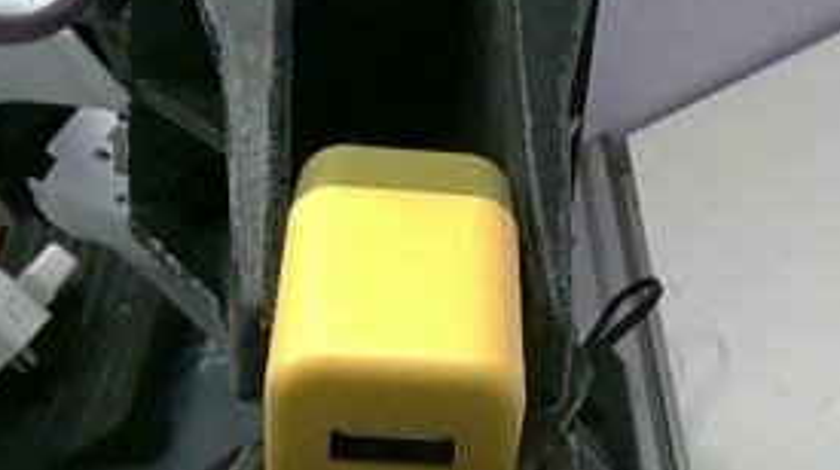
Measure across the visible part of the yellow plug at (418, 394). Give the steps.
True size ≈ 2.6 cm
Opposite edges: (268, 383), (524, 402)
Size in the image = sqrt((524 - 268)^2 + (402 - 383)^2) = 257 px
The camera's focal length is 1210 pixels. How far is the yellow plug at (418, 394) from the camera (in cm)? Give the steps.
Depth = focal length * true size / size in the image = 1210 * 2.6 / 257 = 12.2 cm
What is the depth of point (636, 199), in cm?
75.9
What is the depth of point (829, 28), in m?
0.76
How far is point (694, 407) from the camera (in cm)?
62.5
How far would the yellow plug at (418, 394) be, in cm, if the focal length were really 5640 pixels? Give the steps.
Depth = focal length * true size / size in the image = 5640 * 2.6 / 257 = 57.1 cm
